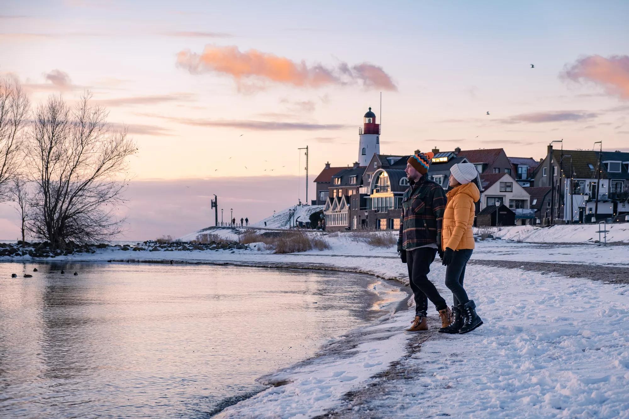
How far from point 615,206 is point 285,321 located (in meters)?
77.9

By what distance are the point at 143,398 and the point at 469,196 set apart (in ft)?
13.2

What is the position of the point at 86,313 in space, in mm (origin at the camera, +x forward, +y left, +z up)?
(12250, 4416, -2012)

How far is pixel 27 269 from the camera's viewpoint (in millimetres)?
27047

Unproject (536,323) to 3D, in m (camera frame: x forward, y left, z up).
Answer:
(7.88, -2.76, -1.42)

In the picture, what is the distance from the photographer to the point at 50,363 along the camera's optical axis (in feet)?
24.4

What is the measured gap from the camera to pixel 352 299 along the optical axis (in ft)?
47.6

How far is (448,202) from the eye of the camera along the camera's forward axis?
7.28 meters

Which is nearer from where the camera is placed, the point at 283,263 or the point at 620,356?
the point at 620,356

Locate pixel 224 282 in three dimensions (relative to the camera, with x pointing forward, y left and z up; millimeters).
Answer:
(20328, 2900, -2330)

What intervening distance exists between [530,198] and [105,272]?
6018 cm

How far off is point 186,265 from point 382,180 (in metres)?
50.6

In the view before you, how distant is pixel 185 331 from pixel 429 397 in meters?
5.83

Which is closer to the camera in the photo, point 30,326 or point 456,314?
point 456,314

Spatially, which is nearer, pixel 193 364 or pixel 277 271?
pixel 193 364

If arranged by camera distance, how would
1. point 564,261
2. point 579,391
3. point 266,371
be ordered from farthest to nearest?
point 564,261
point 266,371
point 579,391

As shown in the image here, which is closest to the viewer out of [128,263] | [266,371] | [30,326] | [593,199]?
[266,371]

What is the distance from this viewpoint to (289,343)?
28.5 ft

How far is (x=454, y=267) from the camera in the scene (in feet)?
24.0

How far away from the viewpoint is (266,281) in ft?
67.4

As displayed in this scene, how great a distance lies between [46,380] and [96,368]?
683mm

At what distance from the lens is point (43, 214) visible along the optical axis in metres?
38.4

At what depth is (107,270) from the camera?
2702 cm
